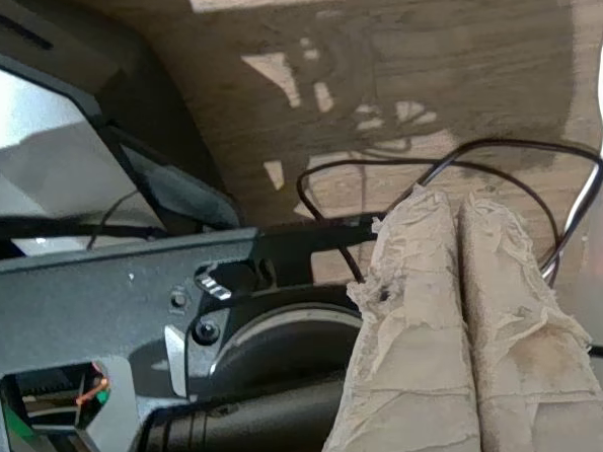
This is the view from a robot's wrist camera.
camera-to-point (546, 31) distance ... 25.7in
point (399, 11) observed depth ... 24.6in
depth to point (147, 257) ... 11.2in
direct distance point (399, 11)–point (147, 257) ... 17.1in
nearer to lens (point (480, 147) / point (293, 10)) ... Point (293, 10)
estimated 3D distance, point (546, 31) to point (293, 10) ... 10.2in
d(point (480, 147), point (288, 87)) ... 9.2in
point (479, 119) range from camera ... 28.3in
